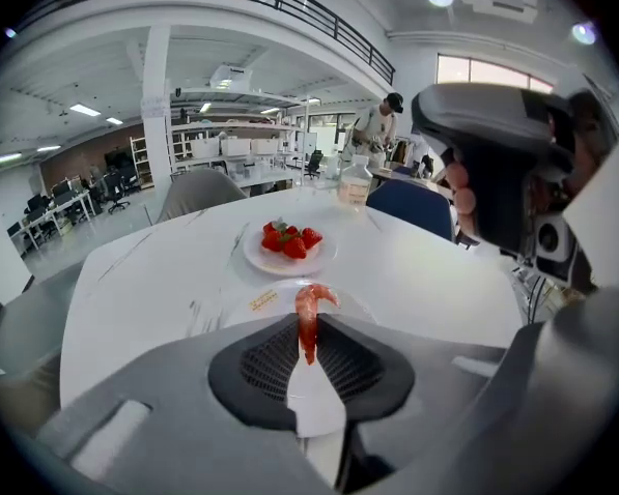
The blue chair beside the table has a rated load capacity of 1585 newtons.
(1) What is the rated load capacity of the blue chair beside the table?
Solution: The rated load capacity of the blue chair is 1585 newtons.
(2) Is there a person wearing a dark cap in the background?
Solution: Yes, there is.
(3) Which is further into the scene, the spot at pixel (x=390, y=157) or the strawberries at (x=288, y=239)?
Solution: spot at pixel (x=390, y=157)
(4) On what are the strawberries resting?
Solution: On a white plate.
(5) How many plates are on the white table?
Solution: Two plates.
